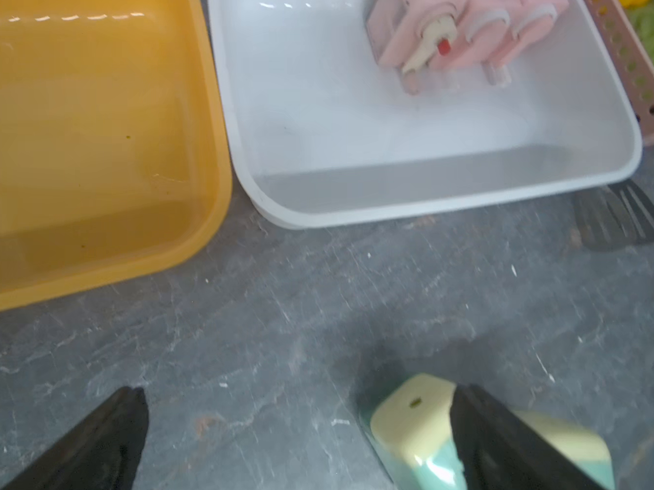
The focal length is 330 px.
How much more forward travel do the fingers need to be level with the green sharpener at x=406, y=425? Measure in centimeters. Approximately 5.7 centimetres
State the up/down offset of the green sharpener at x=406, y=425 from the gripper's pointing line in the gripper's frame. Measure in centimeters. Down 10.3 centimetres
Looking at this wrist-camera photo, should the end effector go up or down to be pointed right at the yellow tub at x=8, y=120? Up
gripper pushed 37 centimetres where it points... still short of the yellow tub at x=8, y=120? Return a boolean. False
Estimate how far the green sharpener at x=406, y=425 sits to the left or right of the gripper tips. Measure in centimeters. Right 6.5 centimetres
